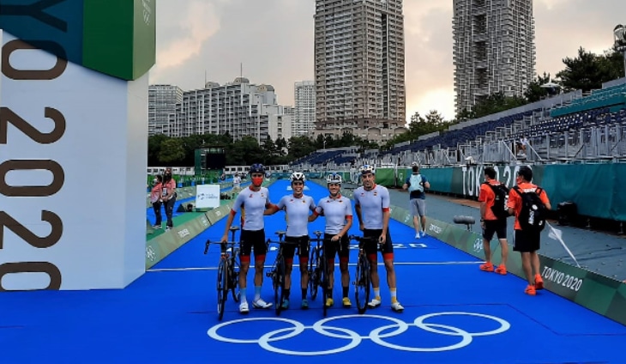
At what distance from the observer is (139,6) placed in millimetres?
9023

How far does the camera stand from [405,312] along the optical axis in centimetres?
680

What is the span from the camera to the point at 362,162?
62.7 m

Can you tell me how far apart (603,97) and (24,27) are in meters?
35.5

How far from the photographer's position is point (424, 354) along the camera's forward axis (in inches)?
203

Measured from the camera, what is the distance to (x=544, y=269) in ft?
27.2

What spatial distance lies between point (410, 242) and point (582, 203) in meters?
5.15

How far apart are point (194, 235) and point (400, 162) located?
1334 inches

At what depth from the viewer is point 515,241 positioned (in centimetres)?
781

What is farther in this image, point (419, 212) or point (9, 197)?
point (419, 212)

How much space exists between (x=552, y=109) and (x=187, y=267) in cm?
3630

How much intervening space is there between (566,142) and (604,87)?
92.5ft

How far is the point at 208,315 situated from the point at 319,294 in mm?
2112

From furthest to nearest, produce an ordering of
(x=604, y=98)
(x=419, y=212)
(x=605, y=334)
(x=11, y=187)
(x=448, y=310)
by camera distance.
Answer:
(x=604, y=98)
(x=419, y=212)
(x=11, y=187)
(x=448, y=310)
(x=605, y=334)

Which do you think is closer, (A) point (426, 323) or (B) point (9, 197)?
(A) point (426, 323)

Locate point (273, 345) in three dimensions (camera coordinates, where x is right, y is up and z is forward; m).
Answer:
(-0.44, -1.83, 5.45)

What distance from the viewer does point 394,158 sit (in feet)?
177

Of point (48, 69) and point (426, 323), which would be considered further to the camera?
point (48, 69)

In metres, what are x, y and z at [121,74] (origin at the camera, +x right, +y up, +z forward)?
(-3.37, 1.89, 8.55)

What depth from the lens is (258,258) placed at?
7016 millimetres

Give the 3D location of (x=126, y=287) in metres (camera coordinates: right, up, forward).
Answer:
(-3.30, -1.86, 8.62)

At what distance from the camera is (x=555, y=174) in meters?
15.9

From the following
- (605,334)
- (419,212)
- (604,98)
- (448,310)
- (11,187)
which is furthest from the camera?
(604,98)
